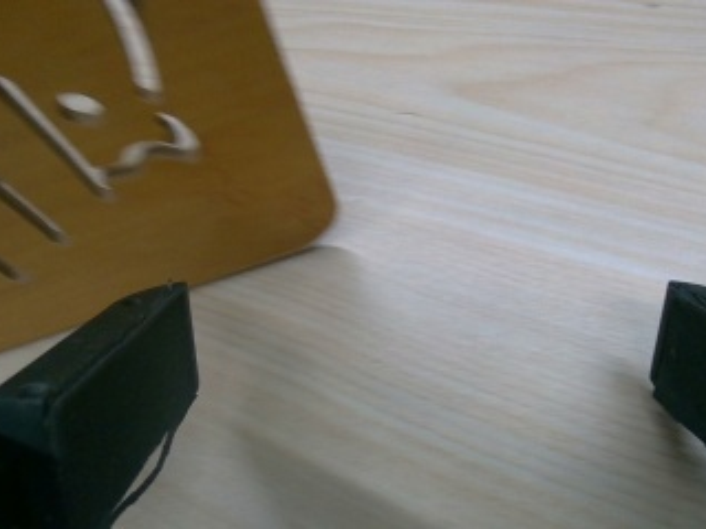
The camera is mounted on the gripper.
- What's the camera depth reading for the spot at (162,492)? Answer in a sentence.
- The distance from the camera to the spot at (162,492) is 10.7 centimeters.
- What depth would a depth sensor at the camera report for the spot at (541,120)? Answer in a sentence.
- From the viewpoint of this photo, the spot at (541,120) is 14.2 centimeters away.
- What's the z-distance of the spot at (499,422) from the camera? Answer in a sentence.
- Along the camera's viewing axis, the spot at (499,422) is 10.0 centimeters out.
- Which is the more faraway one, the spot at (528,347) or the spot at (420,23)? Answer in a sentence.
- Between the spot at (528,347) and the spot at (420,23), the one lying at greater depth is the spot at (420,23).
- depth of the spot at (702,212)
Answer in a sentence.
- In camera coordinates, the spot at (702,212) has a depth of 11.6 centimeters.
- For this image, determine the depth of the spot at (234,463). Answer in a sentence.
- In this image, the depth of the spot at (234,463) is roughly 10.7 centimeters.
- What's the spatial distance between the spot at (420,23) and the spot at (702,212)? Answer in a sentence.
- In the real scene, the spot at (420,23) and the spot at (702,212) are separated by 11.7 centimeters, point to point.
- how far the spot at (528,347) from the spot at (234,463)
Answer in a sentence.
- The segment joining the spot at (528,347) and the spot at (234,463) has a length of 7.1 centimeters.
